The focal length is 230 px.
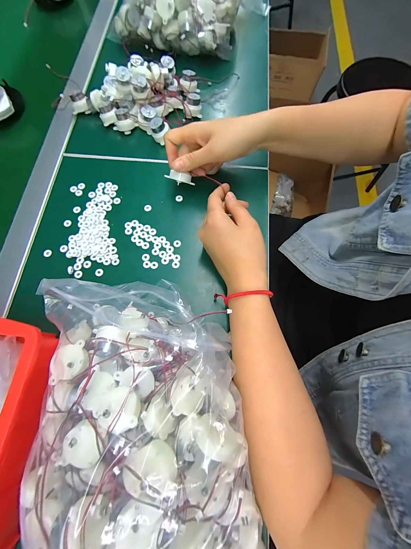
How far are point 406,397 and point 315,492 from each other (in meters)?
0.106

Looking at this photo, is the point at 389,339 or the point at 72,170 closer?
the point at 389,339

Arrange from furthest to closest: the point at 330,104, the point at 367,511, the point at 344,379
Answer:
the point at 330,104
the point at 344,379
the point at 367,511

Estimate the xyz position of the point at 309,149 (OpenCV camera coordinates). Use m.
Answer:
(0.152, -0.181, 0.334)

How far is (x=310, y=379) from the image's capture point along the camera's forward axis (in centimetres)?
33.6

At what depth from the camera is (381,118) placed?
0.306 metres

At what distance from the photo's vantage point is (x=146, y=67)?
0.383 m

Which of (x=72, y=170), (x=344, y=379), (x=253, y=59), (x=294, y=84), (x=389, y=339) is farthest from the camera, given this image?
(x=294, y=84)

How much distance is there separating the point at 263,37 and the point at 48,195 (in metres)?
0.533

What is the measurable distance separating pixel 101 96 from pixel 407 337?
54.9 cm

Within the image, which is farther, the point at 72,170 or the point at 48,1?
the point at 48,1

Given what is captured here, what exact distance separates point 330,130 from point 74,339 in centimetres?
42.0

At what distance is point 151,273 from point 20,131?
417mm

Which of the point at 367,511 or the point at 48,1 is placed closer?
the point at 367,511

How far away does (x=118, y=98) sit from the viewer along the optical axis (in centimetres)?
38.7

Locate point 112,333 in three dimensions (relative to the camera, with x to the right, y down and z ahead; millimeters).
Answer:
(-92, 58, 222)

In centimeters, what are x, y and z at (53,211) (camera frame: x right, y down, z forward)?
(-23.4, -9.7, 34.7)

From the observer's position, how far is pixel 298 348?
39.5 cm

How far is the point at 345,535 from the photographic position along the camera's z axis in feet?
0.561

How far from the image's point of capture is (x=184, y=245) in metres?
0.333

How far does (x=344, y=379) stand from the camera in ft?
0.824

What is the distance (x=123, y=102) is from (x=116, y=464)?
48.4cm

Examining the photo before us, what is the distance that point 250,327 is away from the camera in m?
0.238
